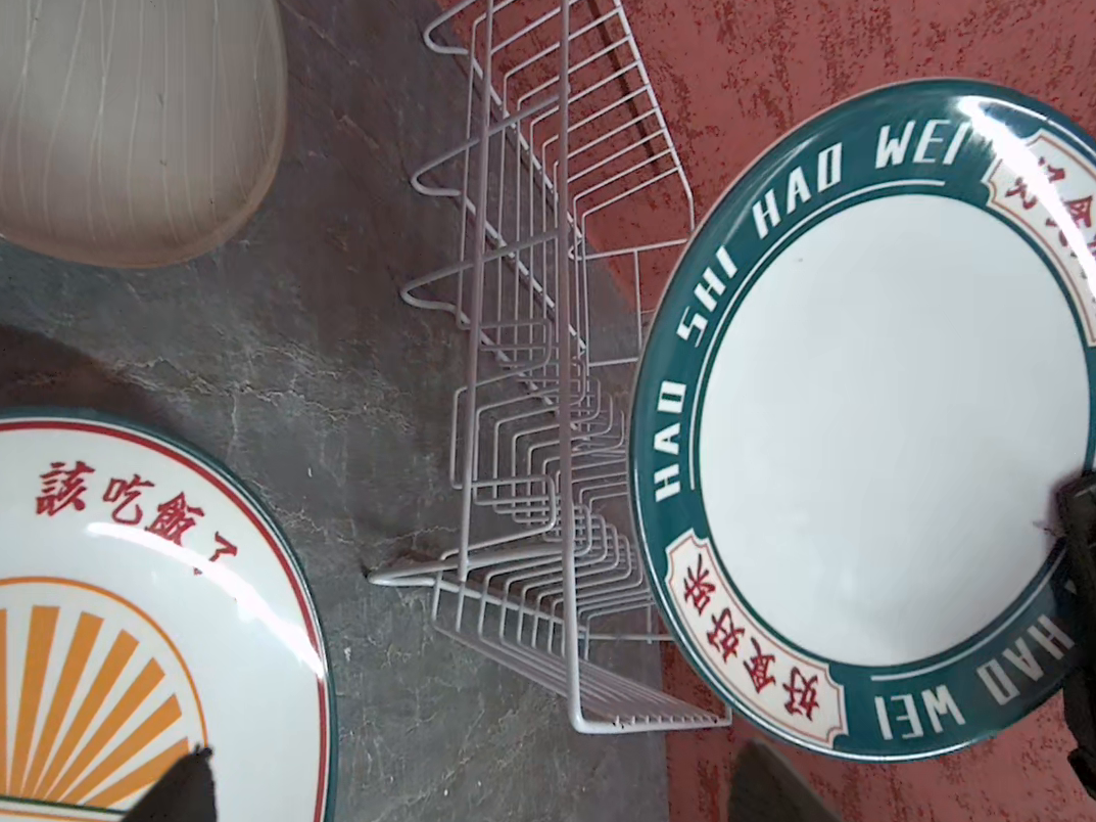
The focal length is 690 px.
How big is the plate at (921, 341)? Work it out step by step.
True span ≈ 18.0 cm
Edge pixels: (731, 704), (1079, 129)
Apparent span = √((1079 - 731)² + (704 - 129)²) = 672 px
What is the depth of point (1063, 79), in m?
0.582
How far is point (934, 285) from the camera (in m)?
0.204
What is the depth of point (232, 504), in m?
0.228
